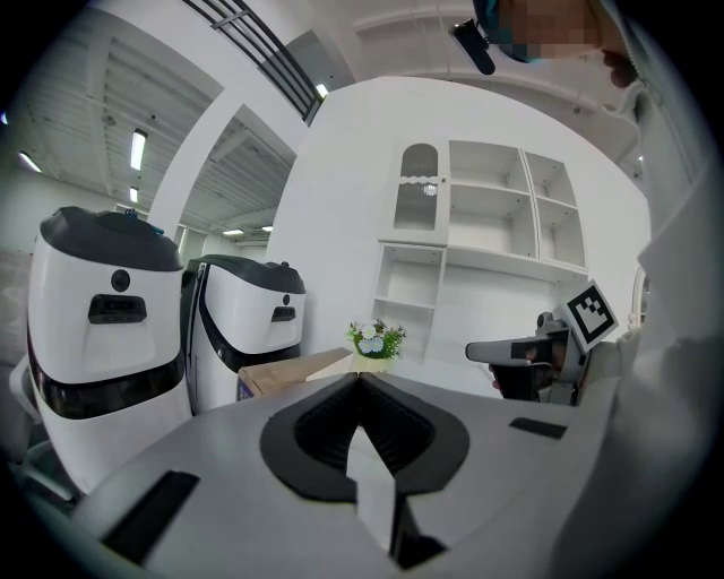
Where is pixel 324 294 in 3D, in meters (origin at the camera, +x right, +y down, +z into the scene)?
(-0.229, 0.028, 1.124)

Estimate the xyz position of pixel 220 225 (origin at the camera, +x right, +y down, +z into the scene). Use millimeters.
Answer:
(-4156, -1954, 4120)

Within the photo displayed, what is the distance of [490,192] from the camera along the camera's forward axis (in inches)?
24.25

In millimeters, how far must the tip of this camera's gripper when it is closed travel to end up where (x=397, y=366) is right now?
557

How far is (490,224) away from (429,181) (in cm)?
44.2

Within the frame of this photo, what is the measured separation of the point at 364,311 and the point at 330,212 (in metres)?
0.770

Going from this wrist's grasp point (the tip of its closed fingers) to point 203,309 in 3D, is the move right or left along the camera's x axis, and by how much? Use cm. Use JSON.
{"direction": "left", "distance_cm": 69.0}

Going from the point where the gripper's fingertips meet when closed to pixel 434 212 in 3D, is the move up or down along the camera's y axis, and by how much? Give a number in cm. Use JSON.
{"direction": "up", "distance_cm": 39.4}

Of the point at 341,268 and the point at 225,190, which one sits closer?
the point at 341,268

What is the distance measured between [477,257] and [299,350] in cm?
104.7

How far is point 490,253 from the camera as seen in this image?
585 millimetres

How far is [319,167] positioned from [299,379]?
63.54 inches

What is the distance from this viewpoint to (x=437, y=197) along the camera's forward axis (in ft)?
2.181

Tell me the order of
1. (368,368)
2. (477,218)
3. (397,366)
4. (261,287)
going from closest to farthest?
(368,368) < (397,366) < (261,287) < (477,218)

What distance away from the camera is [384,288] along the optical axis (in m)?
0.859

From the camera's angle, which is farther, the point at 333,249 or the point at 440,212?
the point at 333,249

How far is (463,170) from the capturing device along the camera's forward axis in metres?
0.842

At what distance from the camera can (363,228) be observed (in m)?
1.060

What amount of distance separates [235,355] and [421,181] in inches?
44.22

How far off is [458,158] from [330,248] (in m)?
0.993

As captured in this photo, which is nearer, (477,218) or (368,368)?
(368,368)

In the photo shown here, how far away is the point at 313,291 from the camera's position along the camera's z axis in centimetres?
116.1

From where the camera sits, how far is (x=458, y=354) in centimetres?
78.3

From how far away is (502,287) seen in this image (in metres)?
0.730

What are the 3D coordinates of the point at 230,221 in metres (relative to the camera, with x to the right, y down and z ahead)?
(-3.609, -1.959, 3.951)

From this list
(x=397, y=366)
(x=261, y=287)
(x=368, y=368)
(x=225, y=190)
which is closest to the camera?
(x=368, y=368)

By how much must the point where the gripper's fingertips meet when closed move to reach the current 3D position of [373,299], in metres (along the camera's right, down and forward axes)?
(0.059, -0.015, 0.625)
